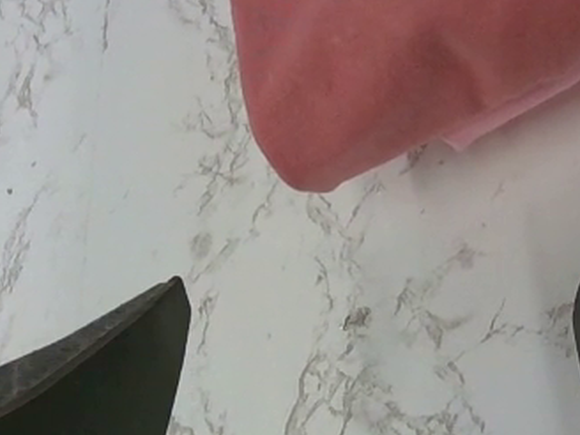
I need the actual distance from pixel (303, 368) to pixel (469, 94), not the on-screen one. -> About 0.133 metres.
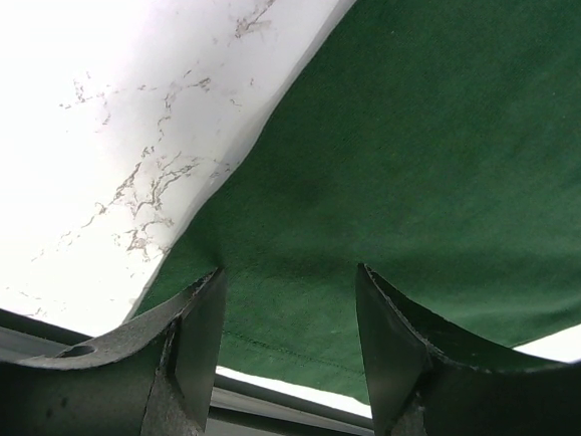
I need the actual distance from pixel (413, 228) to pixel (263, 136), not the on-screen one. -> About 0.076 metres.
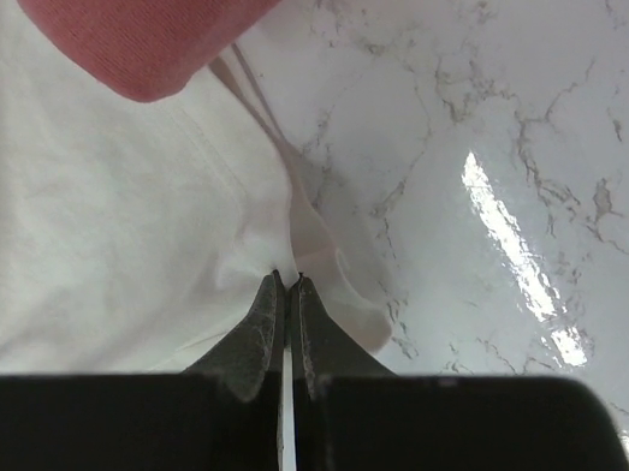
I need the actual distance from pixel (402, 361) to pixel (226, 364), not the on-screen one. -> About 0.109 metres.
